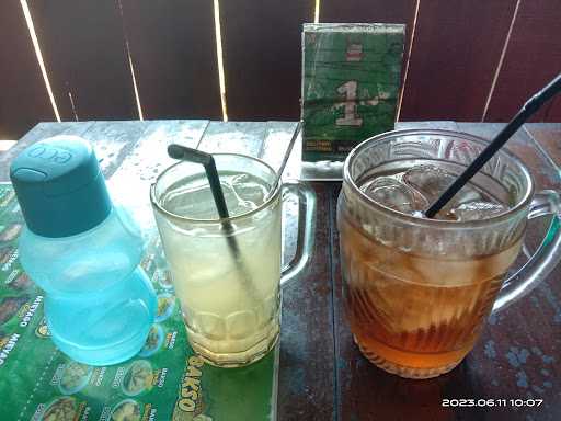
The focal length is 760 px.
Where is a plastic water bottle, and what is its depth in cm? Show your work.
Pixel: (82, 252)
Edge pixels: (43, 140), (117, 362)
Apparent size = √((117 − 43)² + (362 − 140)²) = 234 px
True size ≈ 15.6 cm
Depth = focal length × true size ÷ apparent size = 760 × 15.6 ÷ 234 = 50.7 cm
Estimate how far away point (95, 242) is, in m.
0.50
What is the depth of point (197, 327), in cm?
52.0
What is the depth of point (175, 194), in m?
0.51
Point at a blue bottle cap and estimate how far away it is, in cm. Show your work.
Pixel: (60, 186)
Edge pixels: (37, 143), (82, 231)
Apparent size = √((82 − 37)² + (231 − 143)²) = 99 px
True size ≈ 6.0 cm
Depth = focal length × true size ÷ apparent size = 760 × 6.0 ÷ 99 = 46.1 cm
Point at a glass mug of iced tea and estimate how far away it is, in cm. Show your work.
Pixel: (229, 252)
Edge pixels: (222, 154), (236, 364)
Apparent size = √((236 − 222)² + (364 − 154)²) = 210 px
True size ≈ 13.9 cm
Depth = focal length × true size ÷ apparent size = 760 × 13.9 ÷ 210 = 50.3 cm
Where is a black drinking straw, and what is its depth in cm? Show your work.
Pixel: (217, 198)
Edge pixels: (185, 146), (253, 294)
Apparent size = √((253 − 185)² + (294 − 146)²) = 163 px
True size ≈ 9.7 cm
Depth = focal length × true size ÷ apparent size = 760 × 9.7 ÷ 163 = 45.2 cm
